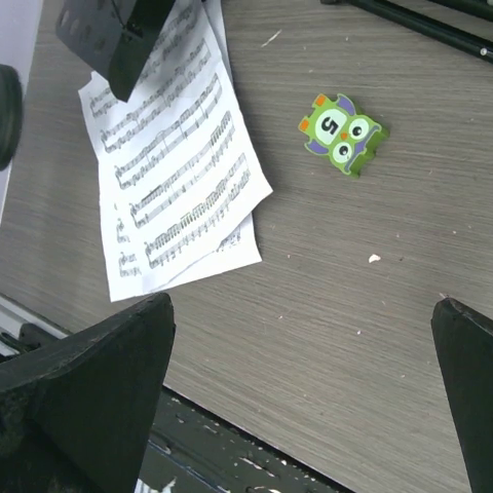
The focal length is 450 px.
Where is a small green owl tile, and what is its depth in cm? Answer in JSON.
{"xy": [344, 134], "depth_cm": 36.7}
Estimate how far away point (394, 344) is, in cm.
35.5
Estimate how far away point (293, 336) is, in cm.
40.1
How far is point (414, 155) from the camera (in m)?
0.356
